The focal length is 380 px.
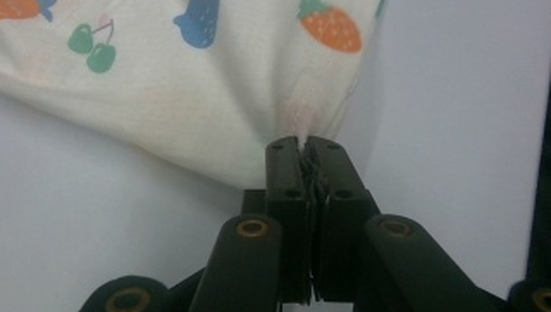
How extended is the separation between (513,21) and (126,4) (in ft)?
0.52

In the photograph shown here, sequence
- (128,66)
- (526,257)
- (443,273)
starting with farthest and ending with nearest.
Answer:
(128,66), (526,257), (443,273)

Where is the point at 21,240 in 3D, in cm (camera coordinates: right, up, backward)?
(-9.3, -3.1, -13.4)

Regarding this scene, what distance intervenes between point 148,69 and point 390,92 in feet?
0.30

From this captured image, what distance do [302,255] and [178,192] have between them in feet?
0.23

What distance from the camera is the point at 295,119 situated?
0.411 ft

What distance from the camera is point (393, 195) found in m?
0.13

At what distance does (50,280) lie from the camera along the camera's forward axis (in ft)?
0.42

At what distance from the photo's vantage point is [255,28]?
0.457 feet

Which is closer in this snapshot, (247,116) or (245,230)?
(245,230)

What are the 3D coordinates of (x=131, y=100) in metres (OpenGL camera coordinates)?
(-0.052, 0.020, -0.135)

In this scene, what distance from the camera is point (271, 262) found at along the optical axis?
6.2 cm

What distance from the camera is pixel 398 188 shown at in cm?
13.0

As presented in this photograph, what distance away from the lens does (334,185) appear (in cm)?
8.3

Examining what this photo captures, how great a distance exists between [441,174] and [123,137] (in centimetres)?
11.4

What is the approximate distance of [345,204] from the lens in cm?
7.7

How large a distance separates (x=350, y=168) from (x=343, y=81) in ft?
0.17

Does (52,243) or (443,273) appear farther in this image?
(52,243)

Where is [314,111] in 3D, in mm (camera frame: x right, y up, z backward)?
(13, 15, -127)

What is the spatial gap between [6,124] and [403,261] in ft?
0.54

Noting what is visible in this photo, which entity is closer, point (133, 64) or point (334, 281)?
point (334, 281)

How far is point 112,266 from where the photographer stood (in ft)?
0.42

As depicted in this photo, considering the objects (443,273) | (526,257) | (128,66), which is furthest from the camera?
(128,66)
